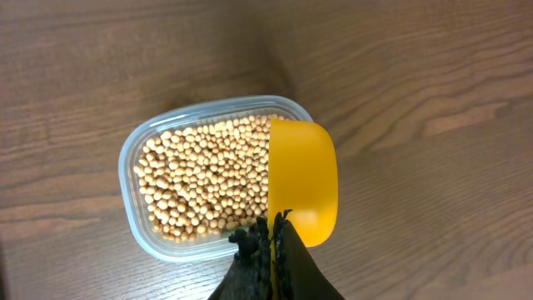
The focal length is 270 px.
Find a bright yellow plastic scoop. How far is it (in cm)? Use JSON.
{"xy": [302, 161], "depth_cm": 11.4}
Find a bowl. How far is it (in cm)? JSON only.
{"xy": [211, 247], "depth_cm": 21.2}
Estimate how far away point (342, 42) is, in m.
0.31
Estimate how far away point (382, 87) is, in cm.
31.2
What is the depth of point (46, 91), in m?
0.27
